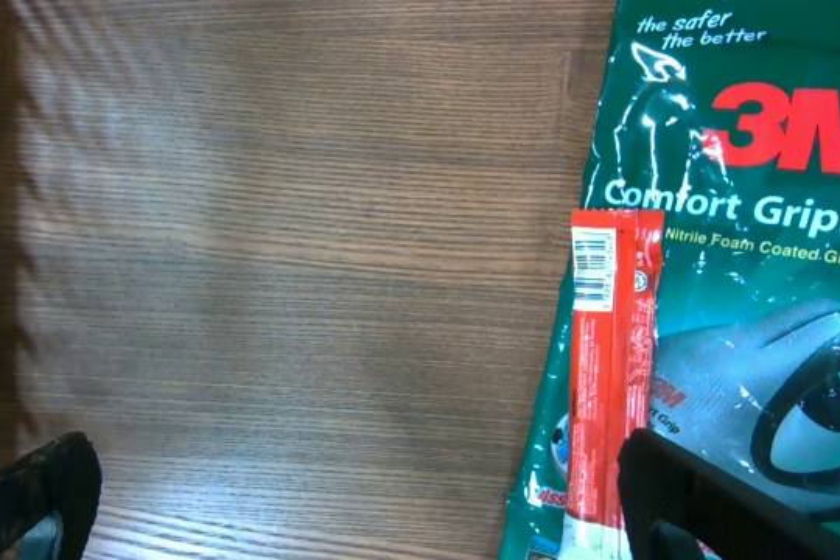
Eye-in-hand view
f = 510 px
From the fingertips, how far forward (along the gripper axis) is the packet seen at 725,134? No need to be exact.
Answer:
Roughly 12 centimetres.
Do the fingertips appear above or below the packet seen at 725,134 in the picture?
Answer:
Below.
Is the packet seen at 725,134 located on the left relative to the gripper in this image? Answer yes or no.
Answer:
no
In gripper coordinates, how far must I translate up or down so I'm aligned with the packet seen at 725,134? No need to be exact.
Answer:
Up: 4 centimetres.
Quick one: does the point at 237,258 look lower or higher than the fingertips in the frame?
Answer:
Higher.
